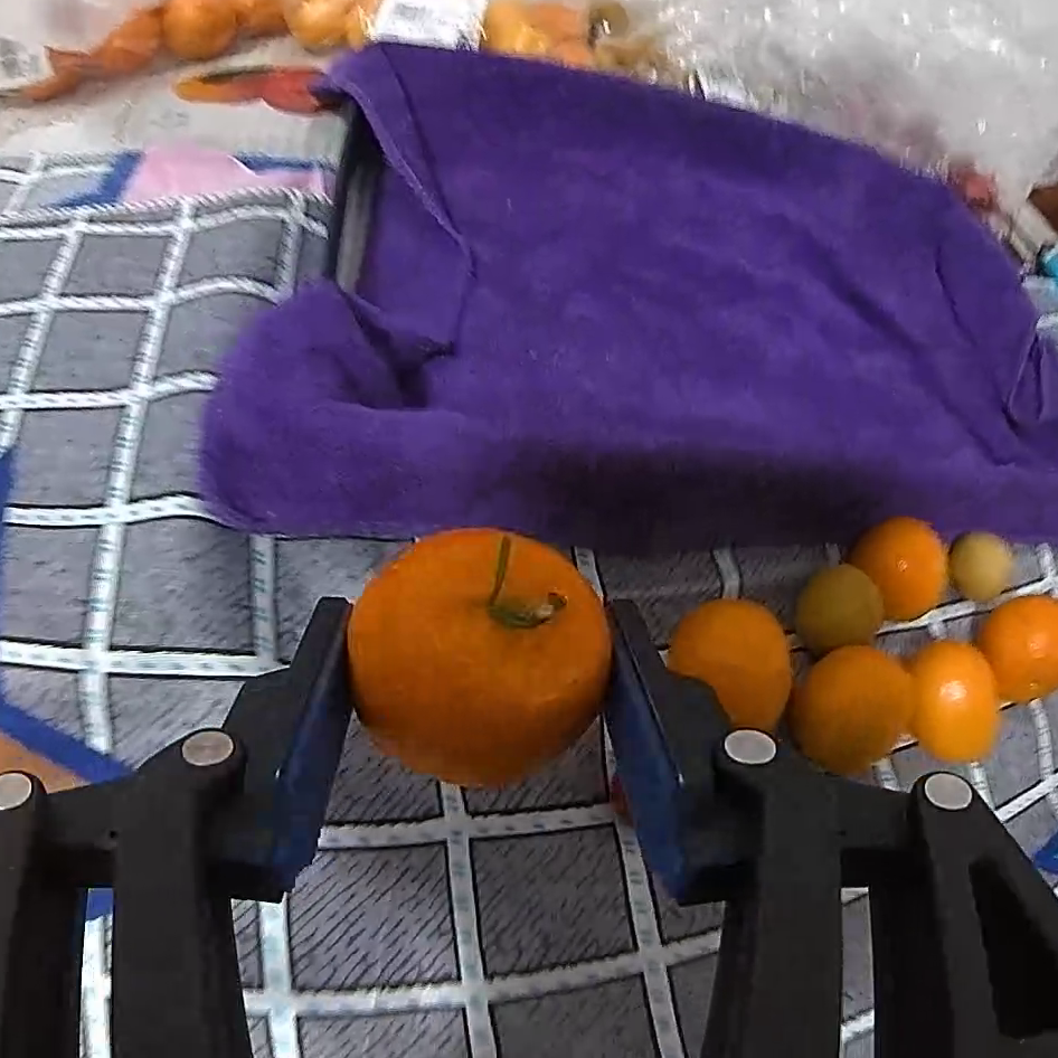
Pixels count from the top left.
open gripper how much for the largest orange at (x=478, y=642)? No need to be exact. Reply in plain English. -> The largest orange at (x=478, y=642) is roughly 38 mm across.
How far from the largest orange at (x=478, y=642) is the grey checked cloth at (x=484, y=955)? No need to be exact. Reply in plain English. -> The real-world distance between the grey checked cloth at (x=484, y=955) and the largest orange at (x=478, y=642) is approximately 85 mm.
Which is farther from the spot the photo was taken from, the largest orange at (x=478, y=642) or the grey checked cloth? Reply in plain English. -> Comparing the grey checked cloth and the largest orange at (x=478, y=642), the more distant object is the grey checked cloth.
